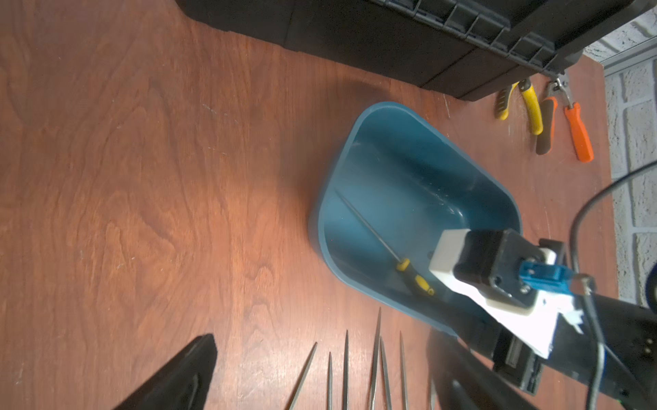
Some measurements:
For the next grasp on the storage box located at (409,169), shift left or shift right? Looks like right.
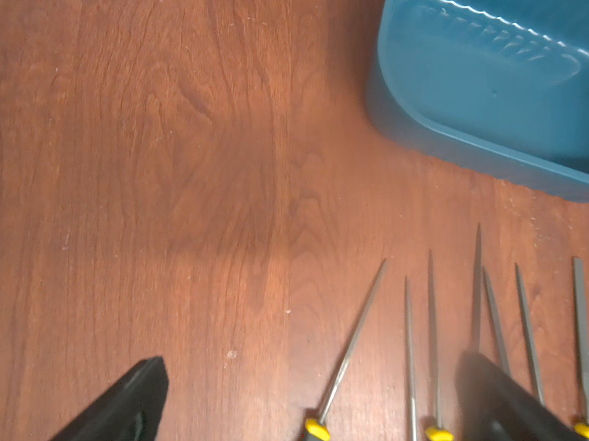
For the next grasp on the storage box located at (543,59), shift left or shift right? Looks like right.
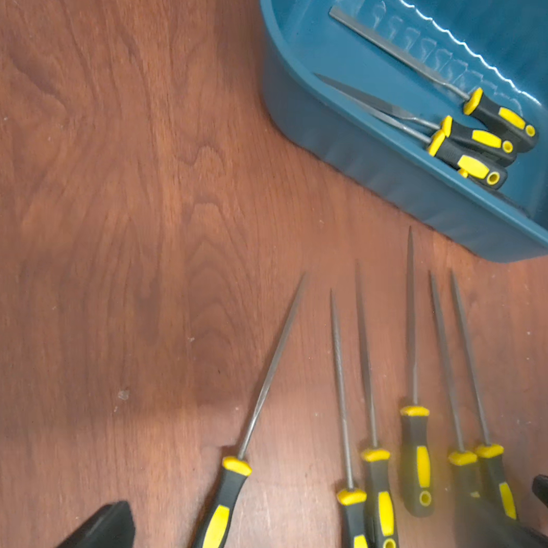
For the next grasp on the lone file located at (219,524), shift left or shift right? Looks like left.
